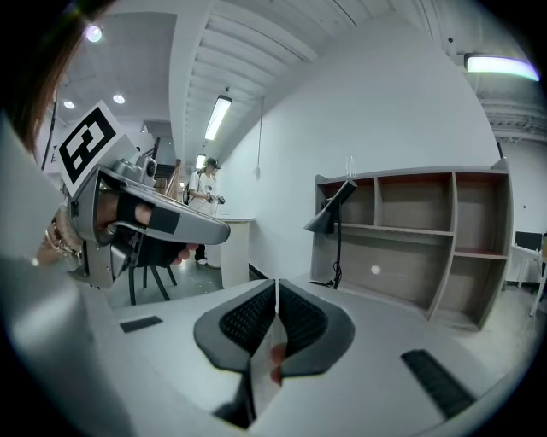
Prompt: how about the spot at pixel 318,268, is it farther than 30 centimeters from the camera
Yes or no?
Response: Yes

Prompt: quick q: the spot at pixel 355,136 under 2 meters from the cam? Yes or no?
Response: Yes

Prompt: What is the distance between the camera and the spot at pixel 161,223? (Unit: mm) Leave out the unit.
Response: 80

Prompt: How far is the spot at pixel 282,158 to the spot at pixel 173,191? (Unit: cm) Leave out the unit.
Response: 302.8

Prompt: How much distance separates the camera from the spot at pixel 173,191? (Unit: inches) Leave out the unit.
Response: 105.4

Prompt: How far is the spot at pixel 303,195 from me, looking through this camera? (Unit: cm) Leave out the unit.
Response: 97.6

